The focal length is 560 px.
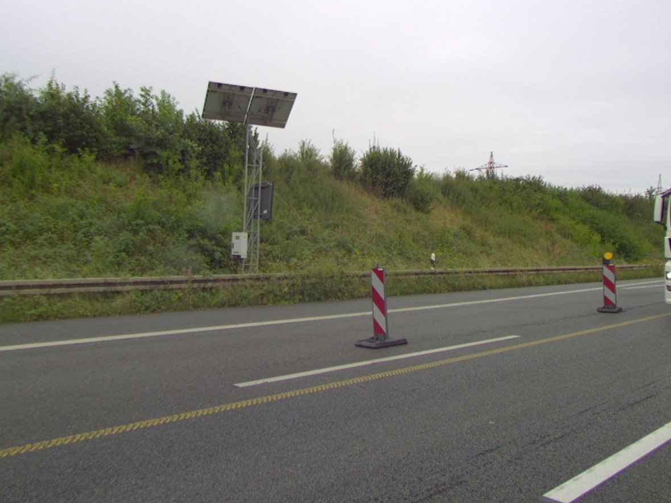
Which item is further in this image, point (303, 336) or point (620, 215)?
point (620, 215)

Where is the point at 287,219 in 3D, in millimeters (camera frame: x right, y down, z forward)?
(-1956, -1253, 22570)

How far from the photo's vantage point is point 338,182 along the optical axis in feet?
93.0

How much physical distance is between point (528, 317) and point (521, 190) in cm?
3618

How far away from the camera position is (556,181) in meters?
49.7

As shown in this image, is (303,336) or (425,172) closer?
(303,336)

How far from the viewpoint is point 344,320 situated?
11583 millimetres

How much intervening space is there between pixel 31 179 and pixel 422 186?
2248 centimetres

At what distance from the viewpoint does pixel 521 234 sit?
38323 mm

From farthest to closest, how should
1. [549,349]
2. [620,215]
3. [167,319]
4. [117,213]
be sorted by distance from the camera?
1. [620,215]
2. [117,213]
3. [167,319]
4. [549,349]

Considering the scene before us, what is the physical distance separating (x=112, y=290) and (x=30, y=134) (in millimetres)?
9374

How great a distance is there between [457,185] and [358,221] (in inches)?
556

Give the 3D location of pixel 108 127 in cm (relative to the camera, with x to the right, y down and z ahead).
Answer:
(-960, -504, 2320)

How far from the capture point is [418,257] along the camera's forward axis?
87.6 feet

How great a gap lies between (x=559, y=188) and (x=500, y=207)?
13.3 m

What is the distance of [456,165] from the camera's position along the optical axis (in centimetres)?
4509

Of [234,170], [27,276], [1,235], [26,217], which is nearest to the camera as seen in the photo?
[27,276]

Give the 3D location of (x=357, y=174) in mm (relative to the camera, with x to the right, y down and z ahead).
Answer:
(1241, -4373, 33359)

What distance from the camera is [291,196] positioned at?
84.6ft

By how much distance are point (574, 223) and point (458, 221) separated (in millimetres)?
15204

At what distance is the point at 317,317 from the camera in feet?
39.4

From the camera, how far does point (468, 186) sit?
39.8m

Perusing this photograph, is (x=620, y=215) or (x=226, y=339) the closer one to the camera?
(x=226, y=339)
